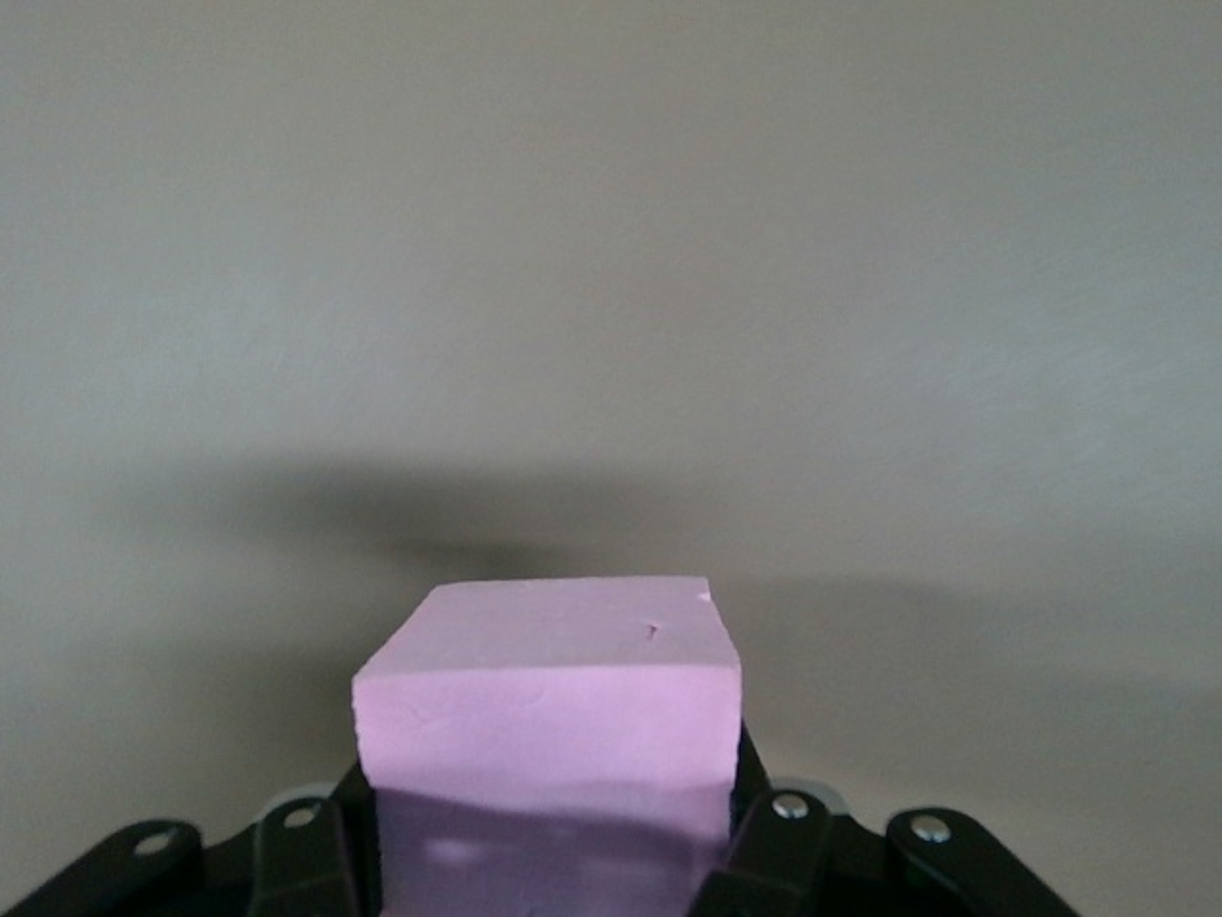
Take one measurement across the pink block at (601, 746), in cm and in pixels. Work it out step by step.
Actual size: about 6.6 cm
Endpoints: (359, 746), (736, 746)
Apparent size = 736 - 359 = 377 px
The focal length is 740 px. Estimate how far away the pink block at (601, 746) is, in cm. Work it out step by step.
Distance = focal length * actual size / apparent size = 740 * 6.6 / 377 = 13.0 cm
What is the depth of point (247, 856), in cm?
10.9
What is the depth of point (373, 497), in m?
0.317
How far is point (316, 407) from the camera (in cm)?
32.0
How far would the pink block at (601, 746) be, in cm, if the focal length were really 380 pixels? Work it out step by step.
Distance = focal length * actual size / apparent size = 380 * 6.6 / 377 = 6.7 cm
